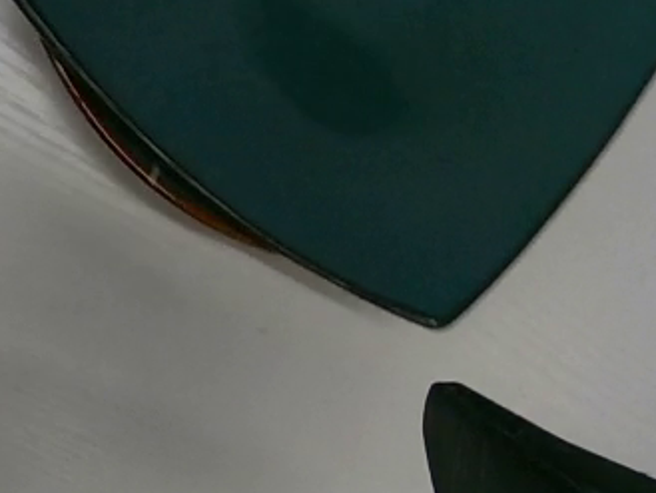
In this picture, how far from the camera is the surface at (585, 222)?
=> 324 millimeters.
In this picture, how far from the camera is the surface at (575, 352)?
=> 330 millimeters.
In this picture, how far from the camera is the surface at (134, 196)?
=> 256 millimeters.
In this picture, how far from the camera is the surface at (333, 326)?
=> 288 millimeters.
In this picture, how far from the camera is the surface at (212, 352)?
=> 272 millimeters.
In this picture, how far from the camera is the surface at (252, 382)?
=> 279 millimeters.
